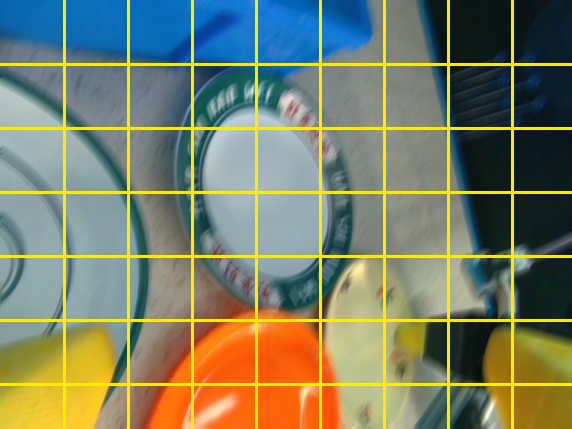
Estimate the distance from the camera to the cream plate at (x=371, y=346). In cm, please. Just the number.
36.5
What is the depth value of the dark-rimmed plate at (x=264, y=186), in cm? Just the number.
28.7
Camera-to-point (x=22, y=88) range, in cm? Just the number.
16.6
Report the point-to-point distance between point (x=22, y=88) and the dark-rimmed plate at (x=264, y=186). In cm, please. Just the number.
16.0
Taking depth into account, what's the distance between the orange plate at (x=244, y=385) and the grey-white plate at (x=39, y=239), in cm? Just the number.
14.9
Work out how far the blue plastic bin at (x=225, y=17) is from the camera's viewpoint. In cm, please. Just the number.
18.7
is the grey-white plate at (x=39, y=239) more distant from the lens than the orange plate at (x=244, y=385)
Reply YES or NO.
NO
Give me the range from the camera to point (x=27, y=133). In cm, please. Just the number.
17.2
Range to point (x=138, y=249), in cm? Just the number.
19.5
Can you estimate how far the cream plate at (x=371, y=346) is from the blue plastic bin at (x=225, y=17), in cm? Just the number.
30.9
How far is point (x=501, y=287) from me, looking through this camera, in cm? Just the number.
36.2
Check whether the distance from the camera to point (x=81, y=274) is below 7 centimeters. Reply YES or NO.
NO
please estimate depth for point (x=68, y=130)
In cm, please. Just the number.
17.9
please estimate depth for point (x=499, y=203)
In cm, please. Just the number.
66.2
